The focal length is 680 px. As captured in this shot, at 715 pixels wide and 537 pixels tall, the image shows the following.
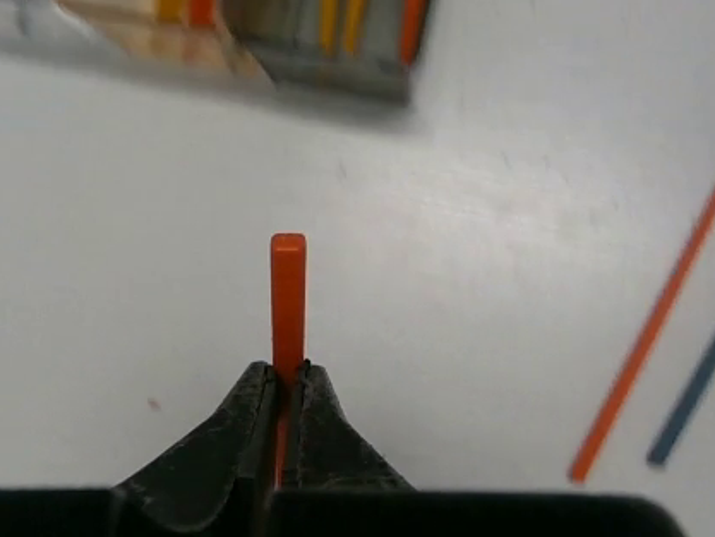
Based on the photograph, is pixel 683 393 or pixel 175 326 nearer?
pixel 683 393

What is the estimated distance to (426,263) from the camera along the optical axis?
333 millimetres

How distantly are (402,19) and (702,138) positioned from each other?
151 mm

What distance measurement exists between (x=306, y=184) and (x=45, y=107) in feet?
0.494

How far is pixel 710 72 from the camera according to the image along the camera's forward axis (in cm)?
32.7

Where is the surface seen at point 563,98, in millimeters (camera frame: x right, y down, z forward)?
(98, -81, 333)

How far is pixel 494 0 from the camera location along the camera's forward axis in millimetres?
339

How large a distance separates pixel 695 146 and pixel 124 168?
0.923ft

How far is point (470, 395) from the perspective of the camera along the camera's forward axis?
1.073 feet

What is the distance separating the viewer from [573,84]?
1.091 feet

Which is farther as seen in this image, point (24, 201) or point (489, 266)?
point (24, 201)

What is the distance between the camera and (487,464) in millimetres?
324

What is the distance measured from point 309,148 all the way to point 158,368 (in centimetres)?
13.7

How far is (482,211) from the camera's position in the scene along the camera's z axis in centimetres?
33.3

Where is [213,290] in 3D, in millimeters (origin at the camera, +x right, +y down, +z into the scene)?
(-74, 12, 342)

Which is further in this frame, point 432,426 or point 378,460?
point 432,426

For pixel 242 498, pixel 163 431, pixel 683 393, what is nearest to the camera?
pixel 242 498

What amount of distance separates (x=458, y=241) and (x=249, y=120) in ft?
0.401

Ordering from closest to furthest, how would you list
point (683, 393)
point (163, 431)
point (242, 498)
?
point (242, 498) < point (683, 393) < point (163, 431)

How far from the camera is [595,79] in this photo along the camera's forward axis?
0.332 metres

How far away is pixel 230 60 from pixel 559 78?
0.160m

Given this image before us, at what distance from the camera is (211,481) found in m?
0.080

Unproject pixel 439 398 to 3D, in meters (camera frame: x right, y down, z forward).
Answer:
(0.040, 0.064, 0.328)
